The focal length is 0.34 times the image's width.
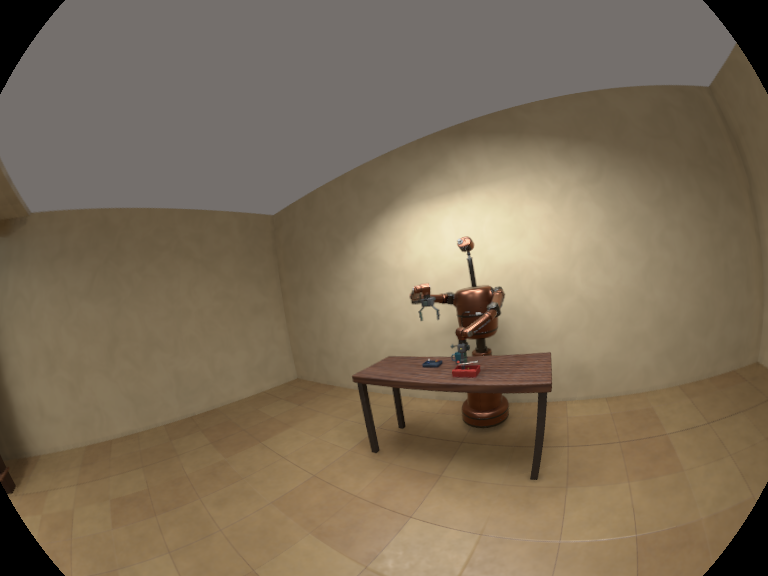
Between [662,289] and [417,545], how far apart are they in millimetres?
3087

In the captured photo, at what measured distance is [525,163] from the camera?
2278 millimetres

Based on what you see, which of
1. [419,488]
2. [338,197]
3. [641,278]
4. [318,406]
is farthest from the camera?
[338,197]

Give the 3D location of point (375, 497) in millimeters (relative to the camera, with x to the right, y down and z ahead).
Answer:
(-65, 1595, 1522)

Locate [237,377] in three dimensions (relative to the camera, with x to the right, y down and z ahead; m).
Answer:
(-2.561, 1.565, 3.847)

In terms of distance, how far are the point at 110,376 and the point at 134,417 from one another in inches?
27.63

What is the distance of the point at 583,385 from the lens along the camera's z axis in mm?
2095

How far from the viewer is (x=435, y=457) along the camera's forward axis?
193.9 cm

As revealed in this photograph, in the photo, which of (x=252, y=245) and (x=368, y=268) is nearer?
(x=368, y=268)

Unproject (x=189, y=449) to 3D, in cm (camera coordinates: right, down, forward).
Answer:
(-234.5, 194.8, 206.4)

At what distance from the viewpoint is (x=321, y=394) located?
12.792 feet

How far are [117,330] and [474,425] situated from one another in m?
4.804

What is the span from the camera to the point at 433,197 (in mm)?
2946

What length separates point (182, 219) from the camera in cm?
330.3

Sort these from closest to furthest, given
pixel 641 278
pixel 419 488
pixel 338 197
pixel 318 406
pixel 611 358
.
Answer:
pixel 419 488 → pixel 641 278 → pixel 611 358 → pixel 318 406 → pixel 338 197

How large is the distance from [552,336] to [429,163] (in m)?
2.463

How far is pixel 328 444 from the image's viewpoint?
238.2 centimetres

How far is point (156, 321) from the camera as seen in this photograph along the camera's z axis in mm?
2832

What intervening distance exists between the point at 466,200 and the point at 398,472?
2833mm

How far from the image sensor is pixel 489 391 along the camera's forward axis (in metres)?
1.493

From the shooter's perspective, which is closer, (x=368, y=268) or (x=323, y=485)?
(x=323, y=485)

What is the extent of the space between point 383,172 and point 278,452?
12.086 feet
